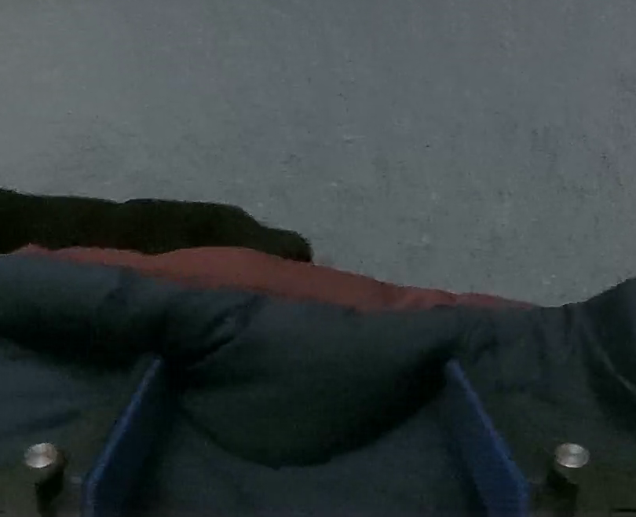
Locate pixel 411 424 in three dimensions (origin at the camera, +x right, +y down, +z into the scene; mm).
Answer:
(26, 46, 125)

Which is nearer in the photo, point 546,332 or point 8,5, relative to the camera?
point 546,332

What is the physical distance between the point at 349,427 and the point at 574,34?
243 mm

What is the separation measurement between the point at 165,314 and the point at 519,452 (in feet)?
0.30

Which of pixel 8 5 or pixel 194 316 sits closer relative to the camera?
pixel 194 316

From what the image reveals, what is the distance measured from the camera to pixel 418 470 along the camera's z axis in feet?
0.38

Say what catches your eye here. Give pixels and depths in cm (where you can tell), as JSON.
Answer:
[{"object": "navy puffer jacket", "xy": [293, 344], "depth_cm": 12.4}, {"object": "grey bed", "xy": [411, 85]}]

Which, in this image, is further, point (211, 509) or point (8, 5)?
point (8, 5)

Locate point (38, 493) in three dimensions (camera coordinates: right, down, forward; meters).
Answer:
(-0.048, 0.043, 0.067)

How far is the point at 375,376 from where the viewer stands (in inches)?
4.79

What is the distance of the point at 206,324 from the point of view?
123mm

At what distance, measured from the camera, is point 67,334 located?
0.12m

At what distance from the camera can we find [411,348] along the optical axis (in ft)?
0.40

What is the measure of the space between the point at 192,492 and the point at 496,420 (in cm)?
7.4

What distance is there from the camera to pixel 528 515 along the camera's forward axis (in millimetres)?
71

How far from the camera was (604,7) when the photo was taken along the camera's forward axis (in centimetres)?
24.0

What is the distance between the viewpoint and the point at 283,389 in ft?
0.40
